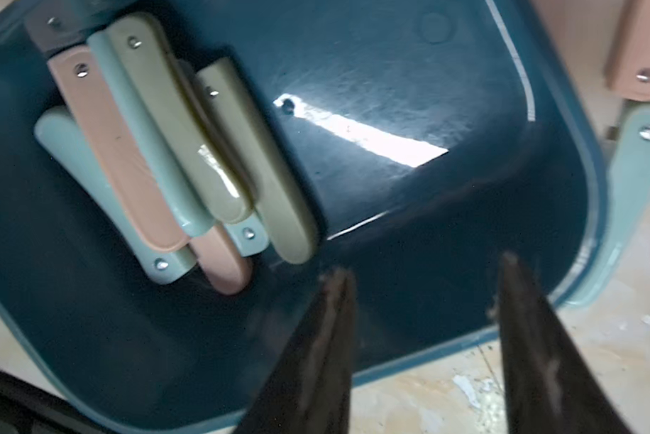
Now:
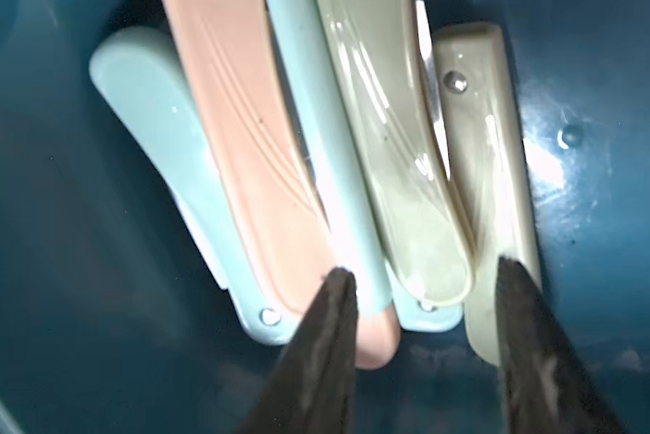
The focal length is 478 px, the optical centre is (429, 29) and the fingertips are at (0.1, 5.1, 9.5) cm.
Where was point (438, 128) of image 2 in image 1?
[211, 121]
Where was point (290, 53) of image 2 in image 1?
[119, 98]
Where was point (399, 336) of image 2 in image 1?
[246, 263]
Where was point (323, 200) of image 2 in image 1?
[156, 176]
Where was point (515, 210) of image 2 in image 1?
[266, 159]
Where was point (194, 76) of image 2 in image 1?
[81, 123]
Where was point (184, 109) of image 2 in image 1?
[83, 144]
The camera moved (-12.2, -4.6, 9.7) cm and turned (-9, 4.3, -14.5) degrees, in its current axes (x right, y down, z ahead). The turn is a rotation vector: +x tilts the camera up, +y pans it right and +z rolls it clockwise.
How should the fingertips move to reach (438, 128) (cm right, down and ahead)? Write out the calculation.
Match in image 1: (211, 121)
Lens distortion: small
Without the rotation = (211, 121) rotated by (9, -4.3, 14.5) degrees = (161, -16)
Disparity in x = 161 - 438 = -277 px
Pixels from centre = 161 - 429 = -268 px
Depth = (focal length · move right - pixels from centre · move ahead) / disparity = (478 · (-12.2) - (-268) · 9.7) / (-277) = (-5831.6 - (-2599.6)) / (-277) = -3232 / (-277) = 11.7 cm
Right of the camera = (x - centre x) · depth / focal length = (438 - 429) · 11.7 / 478 = 0.2 cm
Down from the camera = (y - centre y) · depth / focal length = (128 - 29) · 11.7 / 478 = 2.4 cm
From the fingertips = (right, down, depth) - fingertips = (0.2, 2.4, 11.7) - (0.1, 5.1, 9.5) = (0.1, -2.7, 2.2) cm
Between the fingers? no
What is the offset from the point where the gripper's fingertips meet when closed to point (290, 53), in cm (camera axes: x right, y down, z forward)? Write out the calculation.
Match in image 1: (119, 98)
Lens distortion: small
Without the rotation = (119, 98) rotated by (9, -4.3, 14.5) degrees = (66, -64)
Disparity in x = 66 - 290 = -224 px
Pixels from centre = 66 - 429 = -363 px
Depth = (focal length · move right - pixels from centre · move ahead) / disparity = (478 · (-12.2) - (-363) · 9.7) / (-224) = (-5831.6 - (-3521.1)) / (-224) = -2310.5 / (-224) = 10.3 cm
Right of the camera = (x - centre x) · depth / focal length = (290 - 429) · 10.3 / 478 = -3.0 cm
Down from the camera = (y - centre y) · depth / focal length = (53 - 29) · 10.3 / 478 = 0.5 cm
From the fingertips = (right, down, depth) - fingertips = (-3.0, 0.5, 10.3) - (0.1, 5.1, 9.5) = (-3.1, -4.6, 0.8) cm
Between the fingers? no
